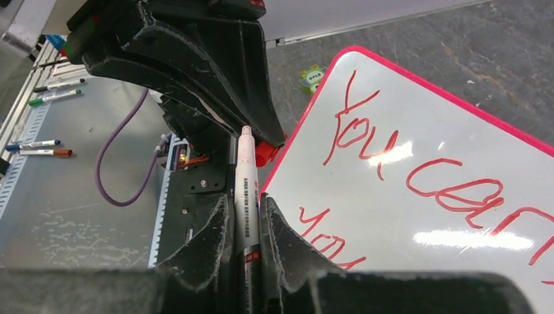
Question: From where this photo was taken, how far away is point (x=432, y=139), in millimetres? A rough figure will do.
Answer: The scene depth at point (x=432, y=139) is 320 mm.

Question: Which is closer to where the photo was taken from, point (x=406, y=43) or point (x=167, y=296)?
Answer: For point (x=406, y=43) versus point (x=167, y=296), closer to the camera is point (x=167, y=296).

Question: Estimate the distance between the camera and point (x=148, y=159). Use millimetres. A rough figure will do.
Answer: Measured from the camera, point (x=148, y=159) is 639 mm away.

Question: hey which is further back, point (x=151, y=23) or point (x=114, y=124)
Answer: Given point (x=151, y=23) and point (x=114, y=124), the farther one from the lens is point (x=114, y=124).

Question: Estimate the camera's range to point (x=301, y=11). Use millimetres. A rough figure will do.
Answer: By my estimate, point (x=301, y=11) is 738 mm from the camera.

Question: Please estimate how far point (x=301, y=11) lies from point (x=432, y=139). Use millimetres. A rough figure will do.
Answer: A straight line from point (x=301, y=11) to point (x=432, y=139) would be 512 mm long.

